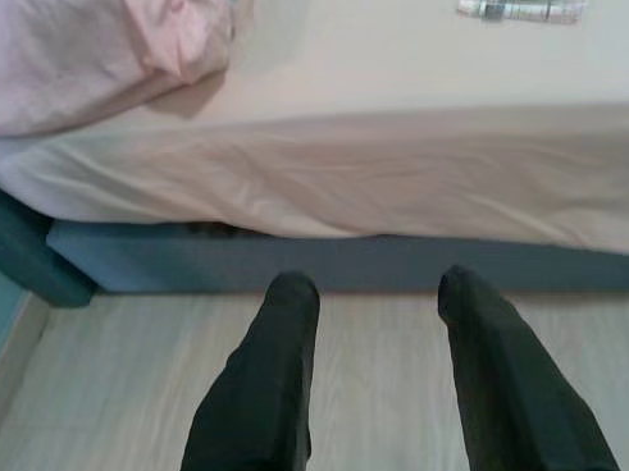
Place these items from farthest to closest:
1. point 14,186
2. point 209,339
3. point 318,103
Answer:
point 209,339
point 14,186
point 318,103

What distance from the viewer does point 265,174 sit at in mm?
628

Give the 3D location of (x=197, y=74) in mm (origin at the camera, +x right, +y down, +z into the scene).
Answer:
(-125, -173, 557)

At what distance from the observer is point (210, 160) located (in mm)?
622

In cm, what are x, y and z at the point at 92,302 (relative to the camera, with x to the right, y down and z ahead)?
(-42.0, 12.6, 101.3)

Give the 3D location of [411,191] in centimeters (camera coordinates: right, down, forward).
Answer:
(11.6, -5.3, 61.6)

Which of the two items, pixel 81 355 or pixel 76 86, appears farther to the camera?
pixel 81 355

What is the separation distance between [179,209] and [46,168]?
0.17m

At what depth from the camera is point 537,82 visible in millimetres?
530

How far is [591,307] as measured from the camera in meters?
0.81

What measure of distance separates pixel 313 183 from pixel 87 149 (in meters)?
0.28

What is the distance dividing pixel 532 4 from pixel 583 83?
5.54 inches

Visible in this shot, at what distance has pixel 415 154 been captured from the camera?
22.52 inches

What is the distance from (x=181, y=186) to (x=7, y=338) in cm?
50.9

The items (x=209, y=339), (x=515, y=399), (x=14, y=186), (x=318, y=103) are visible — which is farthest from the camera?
(x=209, y=339)

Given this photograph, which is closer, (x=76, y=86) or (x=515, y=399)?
(x=515, y=399)

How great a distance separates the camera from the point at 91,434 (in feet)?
2.86

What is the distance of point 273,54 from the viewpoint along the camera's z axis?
633 mm

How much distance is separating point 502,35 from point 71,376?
87.4 centimetres

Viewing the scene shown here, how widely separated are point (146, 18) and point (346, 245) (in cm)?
38.3

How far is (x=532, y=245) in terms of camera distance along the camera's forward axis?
0.70 m

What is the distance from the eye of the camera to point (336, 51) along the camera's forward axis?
0.61 metres

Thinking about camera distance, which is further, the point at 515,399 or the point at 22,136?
the point at 22,136
